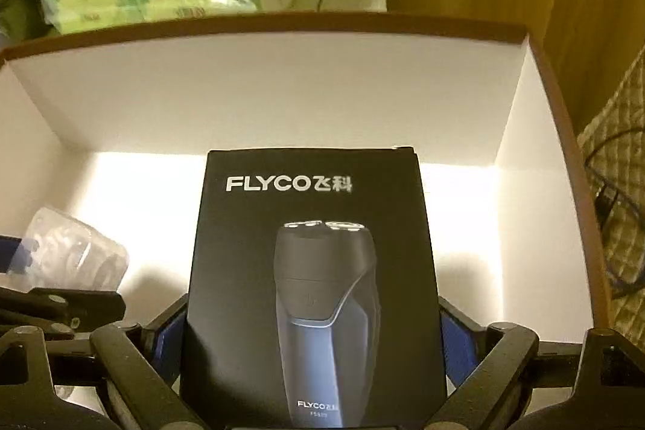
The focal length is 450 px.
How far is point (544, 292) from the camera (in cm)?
16.5
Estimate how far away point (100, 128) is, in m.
0.298
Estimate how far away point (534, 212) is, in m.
0.189
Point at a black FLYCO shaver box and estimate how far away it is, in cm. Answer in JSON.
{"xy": [312, 311], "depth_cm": 11.0}
